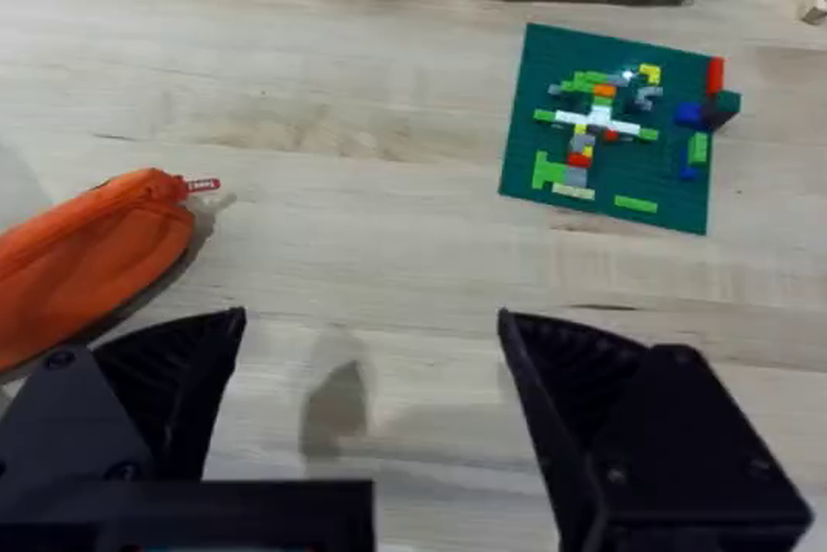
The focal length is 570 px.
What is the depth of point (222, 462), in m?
0.396
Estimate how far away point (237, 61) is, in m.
0.479
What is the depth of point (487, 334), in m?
0.419
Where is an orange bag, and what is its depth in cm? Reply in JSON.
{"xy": [58, 272], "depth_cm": 36.3}
